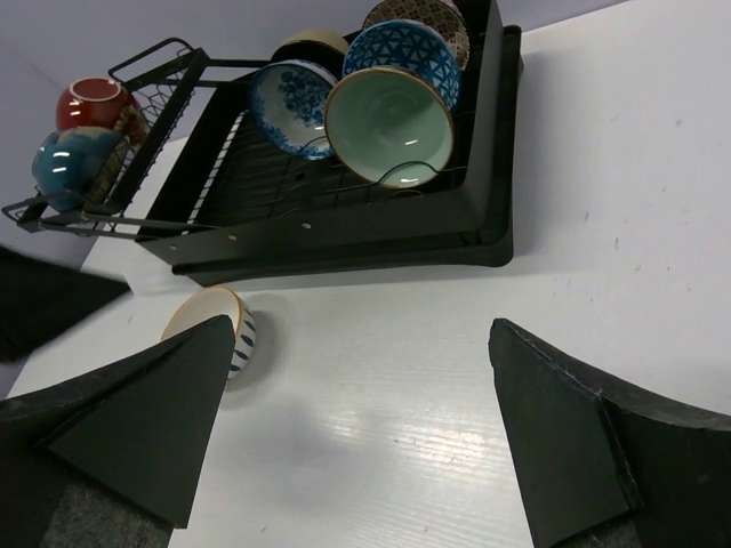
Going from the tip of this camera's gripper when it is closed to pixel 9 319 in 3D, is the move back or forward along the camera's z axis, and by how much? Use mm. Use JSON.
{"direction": "forward", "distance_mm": 99}

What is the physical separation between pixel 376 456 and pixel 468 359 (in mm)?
111

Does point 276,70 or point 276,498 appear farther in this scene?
point 276,70

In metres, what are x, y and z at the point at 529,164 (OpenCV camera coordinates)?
(0.155, -0.108, 0.448)

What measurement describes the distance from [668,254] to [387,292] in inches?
9.49

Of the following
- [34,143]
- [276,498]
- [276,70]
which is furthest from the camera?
[34,143]

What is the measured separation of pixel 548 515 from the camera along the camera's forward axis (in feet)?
0.318

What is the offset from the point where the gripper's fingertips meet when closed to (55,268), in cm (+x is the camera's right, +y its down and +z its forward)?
(-19.4, -2.1, 12.8)

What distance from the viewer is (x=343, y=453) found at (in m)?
0.382

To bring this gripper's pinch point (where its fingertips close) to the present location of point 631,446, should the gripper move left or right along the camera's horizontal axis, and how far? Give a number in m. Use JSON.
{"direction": "right", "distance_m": 0.043}

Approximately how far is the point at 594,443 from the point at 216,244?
46.5 centimetres

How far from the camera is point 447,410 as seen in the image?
361mm

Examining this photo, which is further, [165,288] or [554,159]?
[165,288]

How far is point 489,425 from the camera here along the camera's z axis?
34.0 cm

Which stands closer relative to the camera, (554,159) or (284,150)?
(554,159)

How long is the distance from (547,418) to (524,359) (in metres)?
0.018

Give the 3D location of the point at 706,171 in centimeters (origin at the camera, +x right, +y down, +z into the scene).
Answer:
(27.1, -8.2, 36.2)

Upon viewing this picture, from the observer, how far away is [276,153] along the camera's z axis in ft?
2.048

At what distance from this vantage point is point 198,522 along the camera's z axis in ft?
1.351

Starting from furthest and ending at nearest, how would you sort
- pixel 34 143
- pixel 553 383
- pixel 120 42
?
pixel 34 143 → pixel 120 42 → pixel 553 383

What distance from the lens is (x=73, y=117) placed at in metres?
0.578

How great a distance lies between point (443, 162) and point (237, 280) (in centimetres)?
30.2

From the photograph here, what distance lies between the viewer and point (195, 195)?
602 millimetres

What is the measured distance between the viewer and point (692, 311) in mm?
315

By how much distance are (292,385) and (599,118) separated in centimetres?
40.1

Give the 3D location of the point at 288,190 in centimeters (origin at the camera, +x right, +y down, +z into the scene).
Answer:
(-11.0, -10.5, 57.1)

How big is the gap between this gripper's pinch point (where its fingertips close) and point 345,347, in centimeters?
29.5
